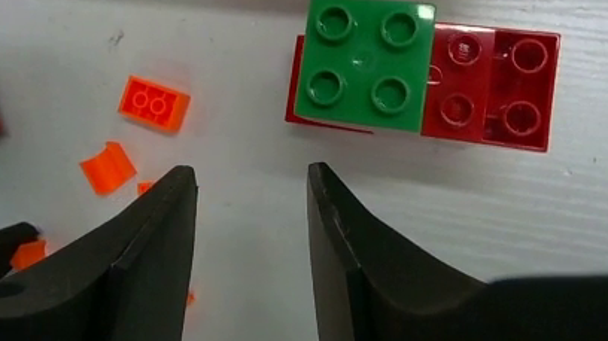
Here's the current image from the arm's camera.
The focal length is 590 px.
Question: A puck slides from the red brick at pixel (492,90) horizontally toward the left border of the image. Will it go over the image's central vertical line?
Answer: Yes

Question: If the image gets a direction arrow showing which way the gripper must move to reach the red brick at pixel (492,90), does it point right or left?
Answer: Right

